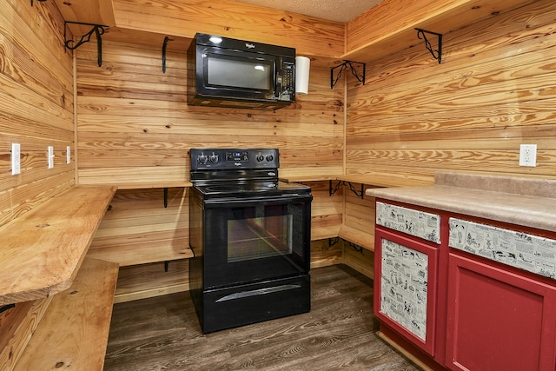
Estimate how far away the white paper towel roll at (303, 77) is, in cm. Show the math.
Edge pixels: (302, 55), (302, 94)
True size ≈ 29.6 cm
Size in the image = 94 − 55 = 39 px
Focal length ≈ 350 px
Distance from the camera = focal length × true size / size in the image = 350 × 29.6 / 39 = 265.6 cm
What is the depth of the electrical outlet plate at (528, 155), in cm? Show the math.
Edge pixels: (527, 144), (527, 166)
True size ≈ 11.7 cm
Size in the image = 166 − 144 = 22 px
Distance from the camera = focal length × true size / size in the image = 350 × 11.7 / 22 = 186.1 cm
